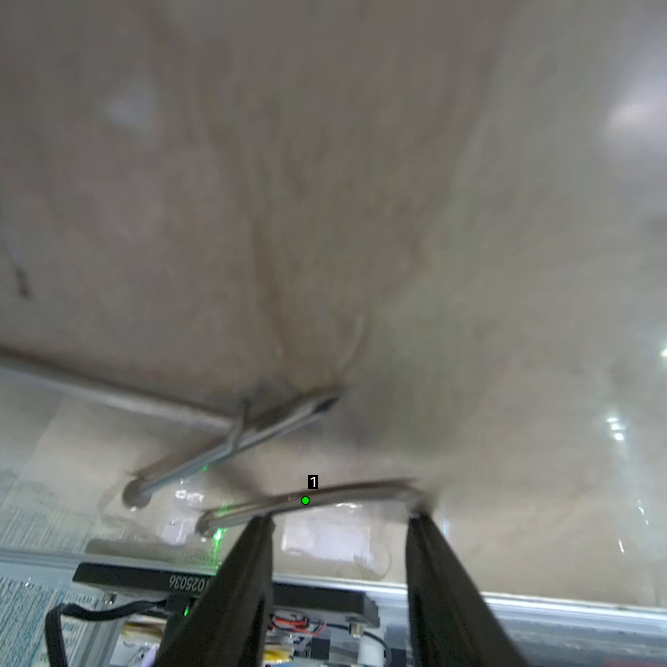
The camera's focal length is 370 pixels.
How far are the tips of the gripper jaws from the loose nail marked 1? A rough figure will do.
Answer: 2 cm
